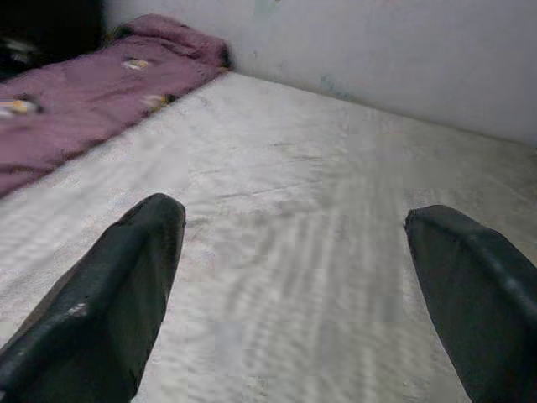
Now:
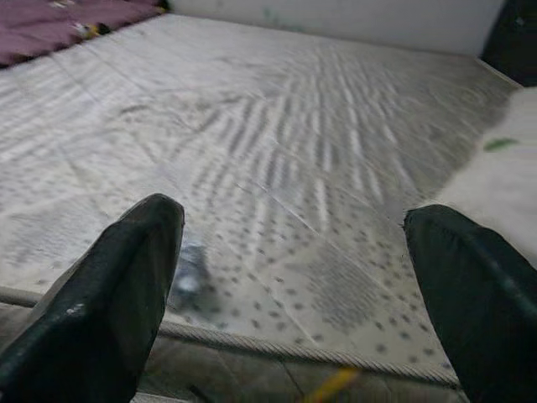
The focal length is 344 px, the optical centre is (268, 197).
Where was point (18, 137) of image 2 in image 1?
hidden
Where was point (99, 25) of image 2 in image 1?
[167, 96]
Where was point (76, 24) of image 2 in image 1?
[147, 97]
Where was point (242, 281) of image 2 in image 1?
out of view
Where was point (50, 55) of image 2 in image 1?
[122, 135]
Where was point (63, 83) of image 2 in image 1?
[132, 179]
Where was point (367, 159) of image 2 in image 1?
[419, 315]
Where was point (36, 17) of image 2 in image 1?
[112, 85]
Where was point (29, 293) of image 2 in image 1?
out of view
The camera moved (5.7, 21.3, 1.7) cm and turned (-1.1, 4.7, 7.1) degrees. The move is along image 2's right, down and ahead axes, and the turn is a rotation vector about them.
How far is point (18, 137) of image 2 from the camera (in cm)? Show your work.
Match in image 1: hidden, so can't triangulate
Estimated depth ≈ 49.7 cm
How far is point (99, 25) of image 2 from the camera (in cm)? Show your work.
Match in image 1: (167, 96)
Lens distortion: small
Corrected for the turn = (167, 96) rotated by (1.1, -4.7, -7.1) degrees = (122, 101)
Shift in y = 101 − 25 = 76 px
Pixels from centre = 101 − 197 = -96 px
Depth = (focal length × move down − pixels from centre × move ahead) ÷ shift = (344 × 21.3 − (-96) × 1.7) ÷ 76 = (7327.2 − (-163.2)) ÷ 76 = 7490.4 ÷ 76 = 98.6 cm
